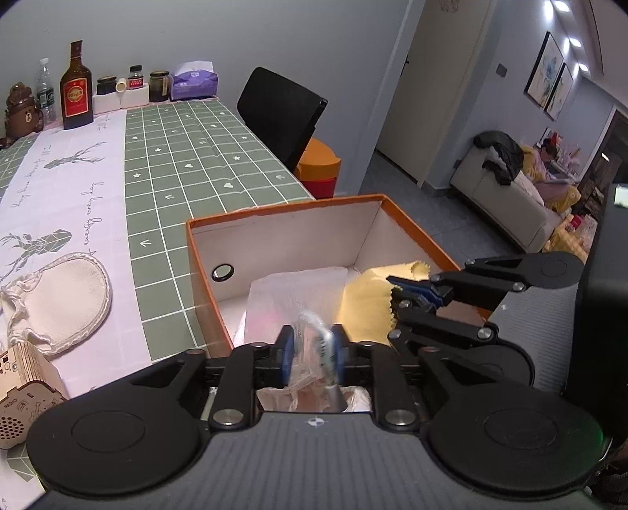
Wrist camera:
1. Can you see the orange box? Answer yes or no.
yes
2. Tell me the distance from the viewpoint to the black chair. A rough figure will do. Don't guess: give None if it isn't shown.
0.63 metres
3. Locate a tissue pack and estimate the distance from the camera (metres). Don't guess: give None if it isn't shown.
x=194, y=80, 0.72 metres
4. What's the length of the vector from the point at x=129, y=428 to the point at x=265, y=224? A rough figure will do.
0.22 metres
